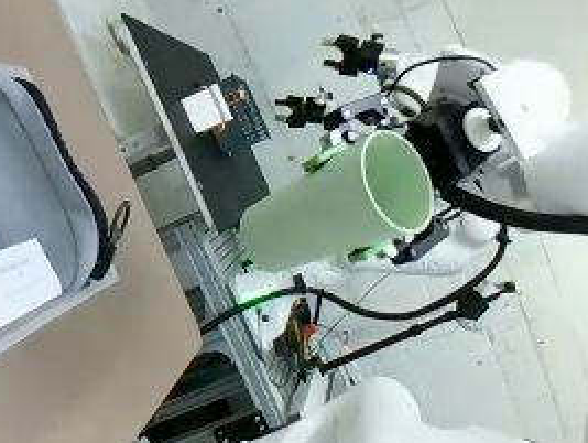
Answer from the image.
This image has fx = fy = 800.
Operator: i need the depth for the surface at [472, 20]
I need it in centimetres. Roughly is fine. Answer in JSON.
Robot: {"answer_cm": 335}
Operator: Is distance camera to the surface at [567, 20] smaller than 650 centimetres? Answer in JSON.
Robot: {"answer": true}
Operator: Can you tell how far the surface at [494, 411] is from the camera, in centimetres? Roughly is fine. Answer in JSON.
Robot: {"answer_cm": 350}
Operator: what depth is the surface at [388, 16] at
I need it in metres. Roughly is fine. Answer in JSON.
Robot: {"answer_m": 3.38}
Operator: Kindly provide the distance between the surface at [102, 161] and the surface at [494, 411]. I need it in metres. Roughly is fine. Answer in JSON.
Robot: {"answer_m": 2.90}
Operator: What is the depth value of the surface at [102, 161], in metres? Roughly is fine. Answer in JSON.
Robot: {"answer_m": 1.03}
